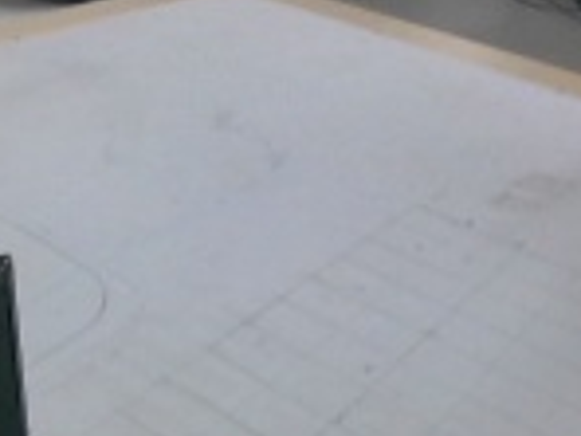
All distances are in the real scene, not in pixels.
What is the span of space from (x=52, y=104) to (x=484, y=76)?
0.847 ft

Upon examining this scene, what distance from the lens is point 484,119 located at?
18.29 inches

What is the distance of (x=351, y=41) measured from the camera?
1.823 feet

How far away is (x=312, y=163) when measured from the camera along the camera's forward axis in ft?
1.289

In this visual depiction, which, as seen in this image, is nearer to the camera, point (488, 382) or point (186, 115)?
point (488, 382)

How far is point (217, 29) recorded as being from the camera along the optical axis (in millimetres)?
545

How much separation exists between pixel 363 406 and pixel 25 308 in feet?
0.375

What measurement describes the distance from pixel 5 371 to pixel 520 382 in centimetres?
21.1

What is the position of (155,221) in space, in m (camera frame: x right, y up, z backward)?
(-0.053, -0.002, -0.333)

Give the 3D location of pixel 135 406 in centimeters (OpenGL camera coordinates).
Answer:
(-4.5, -5.5, -24.2)

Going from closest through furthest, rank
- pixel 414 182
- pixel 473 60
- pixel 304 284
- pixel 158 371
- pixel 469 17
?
pixel 158 371, pixel 304 284, pixel 414 182, pixel 473 60, pixel 469 17

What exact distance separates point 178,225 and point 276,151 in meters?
0.085

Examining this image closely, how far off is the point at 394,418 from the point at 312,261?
0.086 meters

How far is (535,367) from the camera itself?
0.281m

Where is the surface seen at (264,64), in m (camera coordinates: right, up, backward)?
(-0.015, 0.088, -0.498)

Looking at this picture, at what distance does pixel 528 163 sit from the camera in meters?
0.424

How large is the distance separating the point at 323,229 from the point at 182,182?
0.066 m

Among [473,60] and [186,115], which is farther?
[473,60]

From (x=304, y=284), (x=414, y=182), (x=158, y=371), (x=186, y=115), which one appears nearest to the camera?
(x=158, y=371)

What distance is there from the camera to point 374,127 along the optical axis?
43.7cm

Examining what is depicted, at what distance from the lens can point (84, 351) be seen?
260 mm

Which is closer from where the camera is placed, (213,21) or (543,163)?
(543,163)

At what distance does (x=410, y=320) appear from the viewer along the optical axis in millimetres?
296
